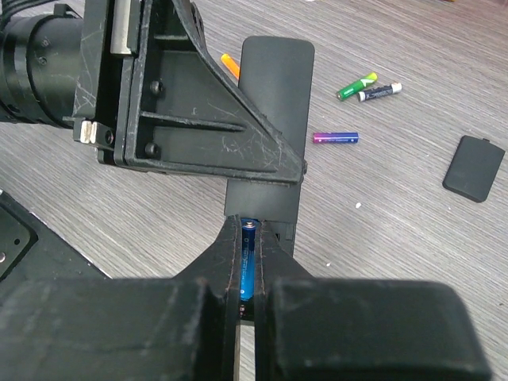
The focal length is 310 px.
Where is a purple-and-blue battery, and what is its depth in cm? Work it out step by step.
Position in the image: (321, 138)
Opposite edges: (313, 138), (358, 138)
Span in the image = 358 - 313 = 45 px
Physical span ≈ 4.2 cm
Distance from the camera = focal length · physical span / span in the image = 310 · 4.2 / 45 = 28.9 cm
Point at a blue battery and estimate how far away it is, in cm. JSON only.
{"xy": [249, 225], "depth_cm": 14.1}
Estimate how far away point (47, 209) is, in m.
0.32
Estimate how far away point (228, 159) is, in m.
0.15
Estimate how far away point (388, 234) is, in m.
0.28
